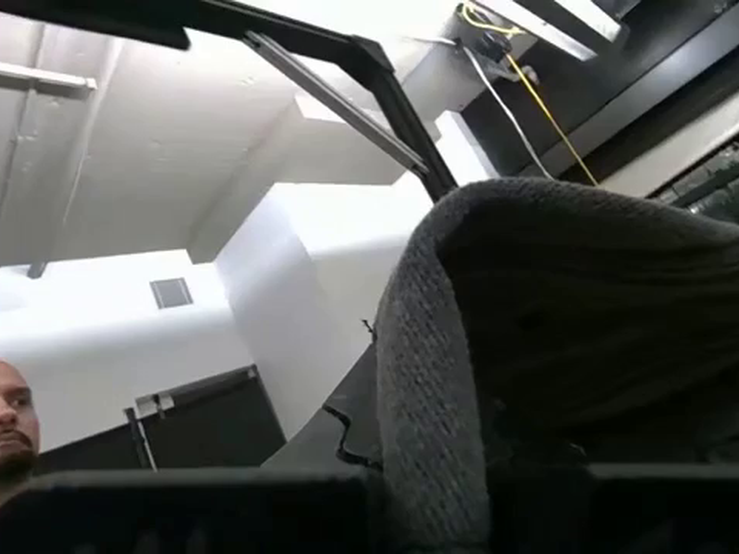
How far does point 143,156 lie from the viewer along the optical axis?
3.459 m

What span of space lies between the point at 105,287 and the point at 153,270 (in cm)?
46.3

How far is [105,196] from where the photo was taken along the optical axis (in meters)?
3.673

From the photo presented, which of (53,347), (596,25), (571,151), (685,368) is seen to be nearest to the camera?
(685,368)

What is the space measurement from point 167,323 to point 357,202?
2136 mm

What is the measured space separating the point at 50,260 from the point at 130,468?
8.839 ft

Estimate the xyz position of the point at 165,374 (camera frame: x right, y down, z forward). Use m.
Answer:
(-1.677, 0.804, 4.047)

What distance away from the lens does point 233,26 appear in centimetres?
64.3

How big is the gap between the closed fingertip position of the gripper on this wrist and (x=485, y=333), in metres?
0.041

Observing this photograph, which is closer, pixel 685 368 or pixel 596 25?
pixel 685 368

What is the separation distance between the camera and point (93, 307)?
4038mm

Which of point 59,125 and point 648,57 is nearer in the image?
point 59,125

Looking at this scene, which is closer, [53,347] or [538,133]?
[53,347]

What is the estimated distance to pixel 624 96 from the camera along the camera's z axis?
168.60 inches

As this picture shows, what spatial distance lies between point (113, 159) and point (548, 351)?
376.6cm

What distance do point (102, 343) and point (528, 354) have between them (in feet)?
14.376

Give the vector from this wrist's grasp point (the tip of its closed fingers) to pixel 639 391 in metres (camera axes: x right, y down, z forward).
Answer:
(0.077, 0.017, 0.049)

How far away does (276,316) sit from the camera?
4.390 metres

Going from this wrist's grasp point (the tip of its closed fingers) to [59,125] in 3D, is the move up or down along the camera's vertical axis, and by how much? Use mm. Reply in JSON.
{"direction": "up", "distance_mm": 890}

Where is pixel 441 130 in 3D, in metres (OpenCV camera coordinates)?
(0.735, -1.516, 5.187)

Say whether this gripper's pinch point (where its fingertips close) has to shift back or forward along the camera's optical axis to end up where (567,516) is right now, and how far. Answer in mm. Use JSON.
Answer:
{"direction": "back", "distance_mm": 69}

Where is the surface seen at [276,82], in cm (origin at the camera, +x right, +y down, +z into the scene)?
(-63.3, -132.1, 337.5)

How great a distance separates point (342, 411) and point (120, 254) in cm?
498.0

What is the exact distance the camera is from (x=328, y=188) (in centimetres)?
488.1

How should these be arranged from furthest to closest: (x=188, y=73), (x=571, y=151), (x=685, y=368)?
(x=571, y=151), (x=188, y=73), (x=685, y=368)

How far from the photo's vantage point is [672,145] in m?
4.356

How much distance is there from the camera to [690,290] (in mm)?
137
